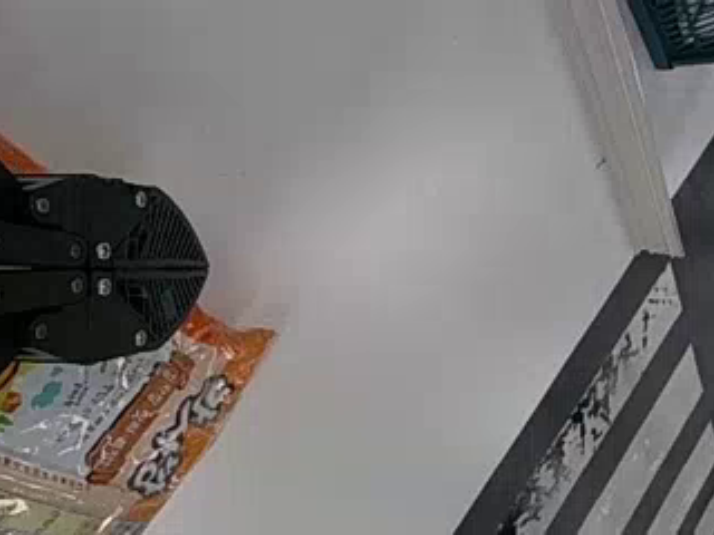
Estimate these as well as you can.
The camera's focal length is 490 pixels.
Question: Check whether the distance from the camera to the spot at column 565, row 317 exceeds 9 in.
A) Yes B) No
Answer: A)

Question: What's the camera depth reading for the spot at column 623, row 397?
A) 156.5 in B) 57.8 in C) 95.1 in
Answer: C)

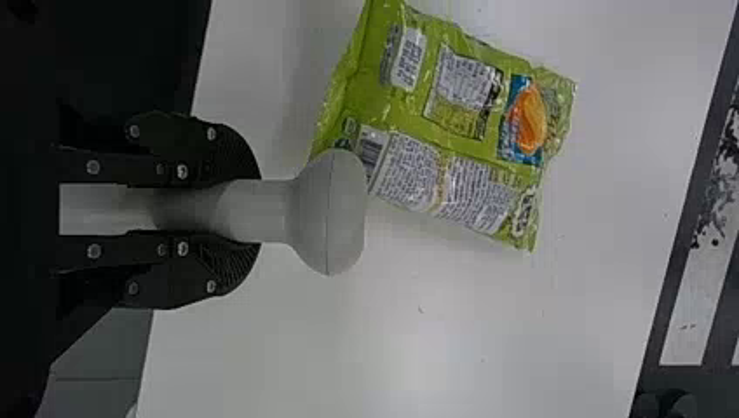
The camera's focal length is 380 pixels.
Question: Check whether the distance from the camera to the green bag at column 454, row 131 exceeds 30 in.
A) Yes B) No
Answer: B)

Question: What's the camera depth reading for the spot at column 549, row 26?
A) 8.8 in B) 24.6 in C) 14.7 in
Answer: C)

